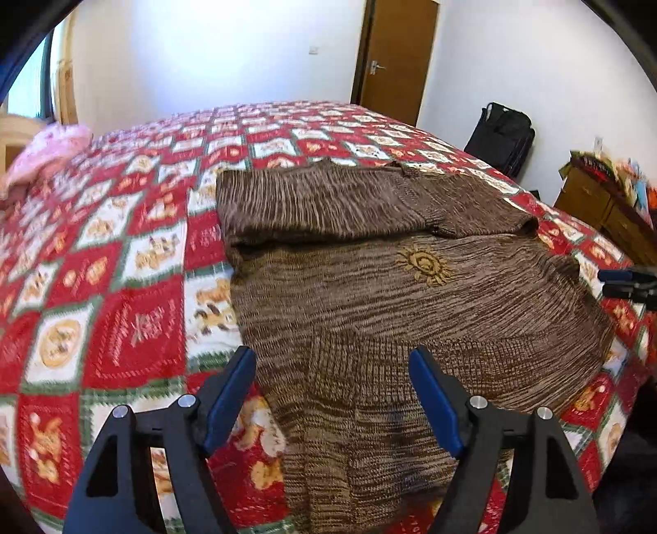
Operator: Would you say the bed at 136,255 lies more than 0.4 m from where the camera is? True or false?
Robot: False.
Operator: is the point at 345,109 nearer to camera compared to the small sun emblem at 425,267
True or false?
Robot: False.
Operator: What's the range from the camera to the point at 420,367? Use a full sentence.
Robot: In camera coordinates, the point at 420,367 has a depth of 0.096 m.
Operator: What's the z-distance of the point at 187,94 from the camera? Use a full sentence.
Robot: The estimated depth of the point at 187,94 from the camera is 1.370 m.
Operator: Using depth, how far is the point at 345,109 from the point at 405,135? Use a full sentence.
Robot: The segment joining the point at 345,109 and the point at 405,135 has a length of 0.382 m.
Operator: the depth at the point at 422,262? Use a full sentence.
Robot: The point at 422,262 has a depth from the camera of 0.219 m.
